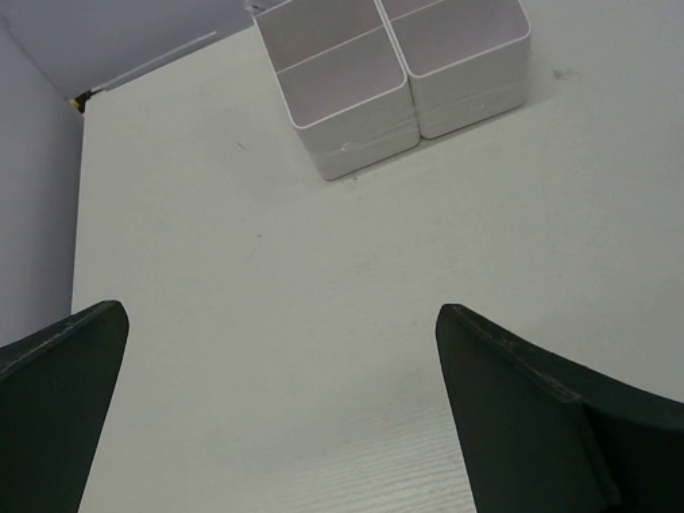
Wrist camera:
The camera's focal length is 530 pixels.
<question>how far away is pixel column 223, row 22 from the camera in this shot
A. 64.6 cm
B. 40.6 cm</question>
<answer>A</answer>
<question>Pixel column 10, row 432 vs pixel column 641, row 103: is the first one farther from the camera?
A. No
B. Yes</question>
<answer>A</answer>
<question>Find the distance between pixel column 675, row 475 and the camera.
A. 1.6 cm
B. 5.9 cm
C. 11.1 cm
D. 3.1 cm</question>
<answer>B</answer>
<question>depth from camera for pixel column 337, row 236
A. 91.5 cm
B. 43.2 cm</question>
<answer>B</answer>
